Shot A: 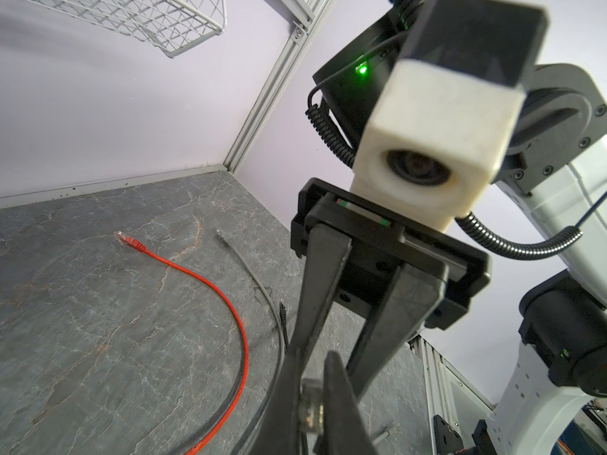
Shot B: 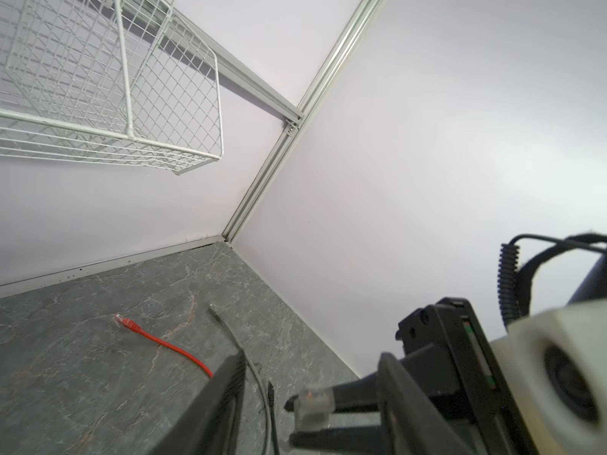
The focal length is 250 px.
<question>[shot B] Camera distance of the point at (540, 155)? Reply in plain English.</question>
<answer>Roughly 562 millimetres.</answer>
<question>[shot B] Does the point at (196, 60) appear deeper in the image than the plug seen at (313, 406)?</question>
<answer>Yep</answer>
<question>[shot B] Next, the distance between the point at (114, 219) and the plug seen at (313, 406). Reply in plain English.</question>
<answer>I'd say 481 millimetres.</answer>
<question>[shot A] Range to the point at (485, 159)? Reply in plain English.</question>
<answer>Approximately 62 millimetres.</answer>
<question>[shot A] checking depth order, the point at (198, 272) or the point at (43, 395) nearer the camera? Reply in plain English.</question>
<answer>The point at (43, 395), I think.</answer>
